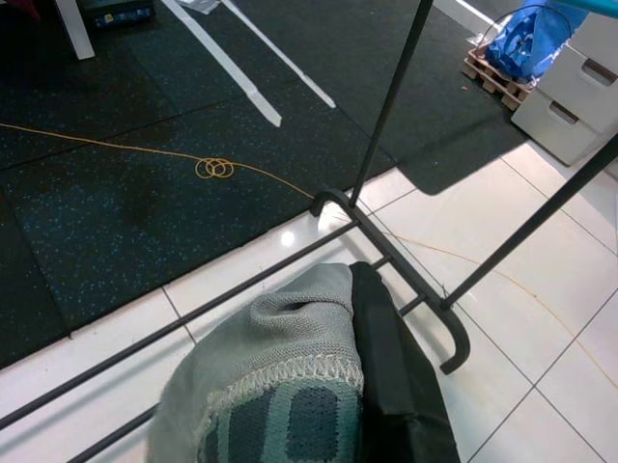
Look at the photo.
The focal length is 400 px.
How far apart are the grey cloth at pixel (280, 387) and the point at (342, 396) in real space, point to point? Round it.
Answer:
around 1 cm
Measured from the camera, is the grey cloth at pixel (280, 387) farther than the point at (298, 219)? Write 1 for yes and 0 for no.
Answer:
0
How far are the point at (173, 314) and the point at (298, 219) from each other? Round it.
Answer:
around 37 cm
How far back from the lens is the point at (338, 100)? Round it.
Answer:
around 122 cm
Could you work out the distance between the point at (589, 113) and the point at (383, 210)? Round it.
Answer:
around 75 cm
